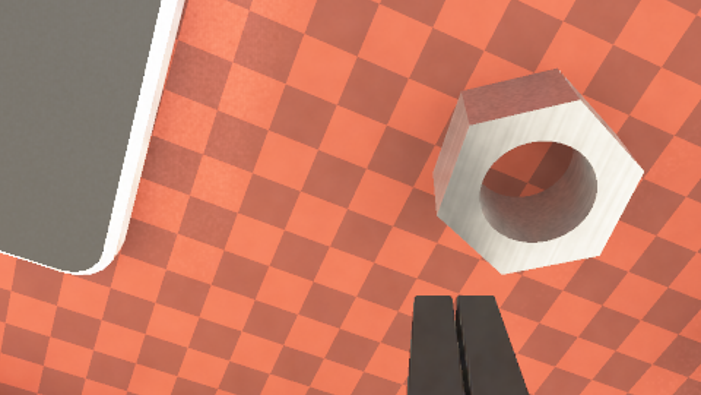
1. Along the approach direction, how far must the gripper still advance to reach the nut near 552,211 in cm? Digits only.
1.1
2. How far ahead along the tool axis is pixel 140,62 from the TCP in cm? Digits only.
1.0
3. Looking at this frame, should the TCP go left to align with the nut near 552,211? Return a boolean.
False
